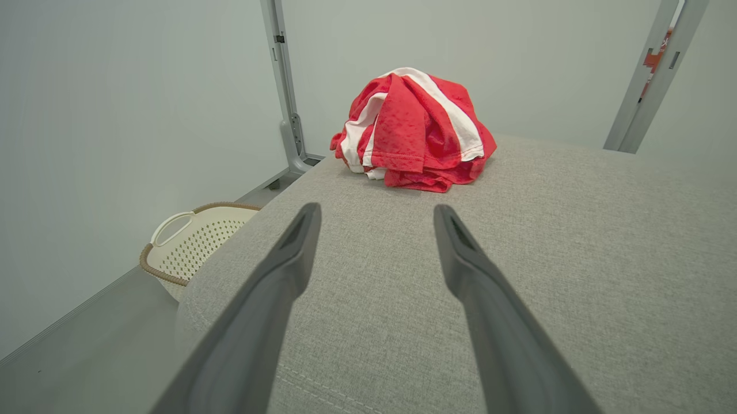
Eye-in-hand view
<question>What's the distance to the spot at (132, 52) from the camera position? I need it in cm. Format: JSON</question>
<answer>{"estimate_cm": 52.1}</answer>
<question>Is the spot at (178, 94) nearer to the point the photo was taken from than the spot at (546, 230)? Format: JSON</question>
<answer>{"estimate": false}</answer>
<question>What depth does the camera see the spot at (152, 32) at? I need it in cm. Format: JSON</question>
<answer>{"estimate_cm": 54.6}</answer>
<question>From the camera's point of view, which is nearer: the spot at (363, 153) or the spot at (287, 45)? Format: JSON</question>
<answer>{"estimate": "spot at (363, 153)"}</answer>
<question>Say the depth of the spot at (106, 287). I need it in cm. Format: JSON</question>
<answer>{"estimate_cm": 56.1}</answer>
